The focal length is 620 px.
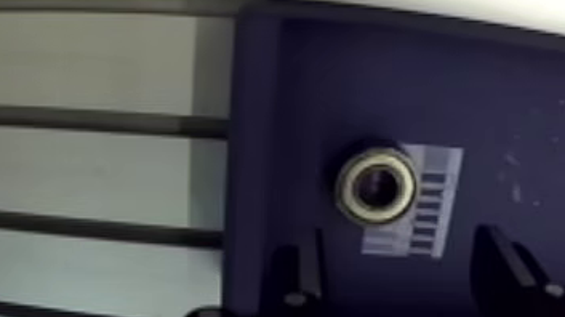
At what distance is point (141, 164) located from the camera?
0.254m

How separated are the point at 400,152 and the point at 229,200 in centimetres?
6.8

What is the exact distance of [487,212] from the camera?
0.828ft

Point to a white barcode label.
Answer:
(421, 207)

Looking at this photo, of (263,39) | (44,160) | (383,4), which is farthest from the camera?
(44,160)

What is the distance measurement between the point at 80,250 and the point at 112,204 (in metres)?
0.029

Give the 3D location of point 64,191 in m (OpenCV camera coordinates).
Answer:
(-0.095, 0.014, 0.257)

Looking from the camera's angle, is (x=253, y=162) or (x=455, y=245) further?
(x=455, y=245)

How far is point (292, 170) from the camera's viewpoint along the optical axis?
0.246 metres

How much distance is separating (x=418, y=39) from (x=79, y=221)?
0.167 meters

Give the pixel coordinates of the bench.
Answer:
(18, 76)

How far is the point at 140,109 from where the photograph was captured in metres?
0.245

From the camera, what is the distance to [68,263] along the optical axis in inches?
10.59

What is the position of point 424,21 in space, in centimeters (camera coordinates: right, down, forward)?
(5.0, -4.9, 21.0)

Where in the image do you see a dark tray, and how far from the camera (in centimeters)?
(548, 140), 24.2 centimeters

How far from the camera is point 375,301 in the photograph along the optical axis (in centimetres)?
26.6

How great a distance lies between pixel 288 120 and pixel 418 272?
3.49 inches

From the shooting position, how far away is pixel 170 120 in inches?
9.96

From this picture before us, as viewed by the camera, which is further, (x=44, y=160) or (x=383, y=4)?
(x=44, y=160)

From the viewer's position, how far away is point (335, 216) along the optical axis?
253 mm
